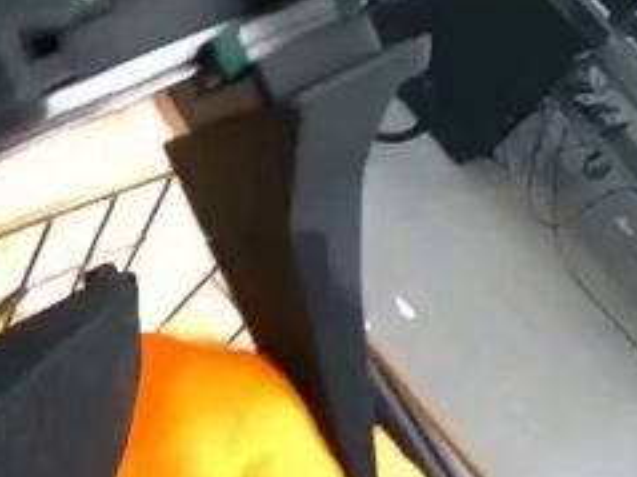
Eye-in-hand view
For this image, determine the depth of the spot at x=569, y=147. (in m) 2.88 meters
For this image, determine the depth of the spot at x=515, y=291. (in m) 2.38 meters
For this image, determine the depth of the spot at x=497, y=217. (in m) 2.57 meters
For this image, determine the depth of the spot at x=633, y=190. (in m) 2.87 meters
For this image, determine the depth of the spot at x=441, y=59. (in m) 2.52 meters
